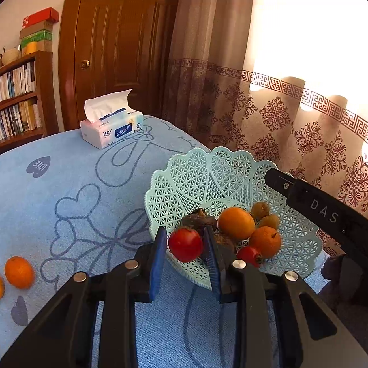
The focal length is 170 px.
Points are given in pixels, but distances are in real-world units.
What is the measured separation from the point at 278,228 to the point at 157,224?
165 millimetres

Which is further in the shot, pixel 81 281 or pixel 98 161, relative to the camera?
pixel 98 161

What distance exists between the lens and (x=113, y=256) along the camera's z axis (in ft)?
0.55

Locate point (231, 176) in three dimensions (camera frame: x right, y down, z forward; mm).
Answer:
(75, -11, 266)

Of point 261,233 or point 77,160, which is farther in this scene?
point 77,160

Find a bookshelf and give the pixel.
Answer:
(2,93)

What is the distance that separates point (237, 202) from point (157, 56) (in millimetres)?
1228

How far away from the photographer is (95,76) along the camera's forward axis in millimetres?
927

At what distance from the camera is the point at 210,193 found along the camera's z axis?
0.26 m

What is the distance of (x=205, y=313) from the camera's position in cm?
13.2

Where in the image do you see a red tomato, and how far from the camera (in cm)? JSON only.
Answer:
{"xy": [185, 245], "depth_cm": 11.9}

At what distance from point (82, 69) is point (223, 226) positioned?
1.30 m

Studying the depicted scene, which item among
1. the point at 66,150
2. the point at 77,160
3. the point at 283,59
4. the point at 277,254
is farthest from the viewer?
the point at 283,59

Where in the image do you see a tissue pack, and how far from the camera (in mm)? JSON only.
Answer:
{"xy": [110, 127], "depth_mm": 321}

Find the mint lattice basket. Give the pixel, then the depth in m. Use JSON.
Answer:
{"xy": [215, 158], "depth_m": 0.262}

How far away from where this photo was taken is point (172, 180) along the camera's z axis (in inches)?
8.81

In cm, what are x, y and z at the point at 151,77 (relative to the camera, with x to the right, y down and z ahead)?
(-23.8, -77.8, 107.8)

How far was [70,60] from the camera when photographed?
767 millimetres

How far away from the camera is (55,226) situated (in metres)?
0.18

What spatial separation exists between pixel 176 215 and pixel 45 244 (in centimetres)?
17.7

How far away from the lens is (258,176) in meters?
0.26
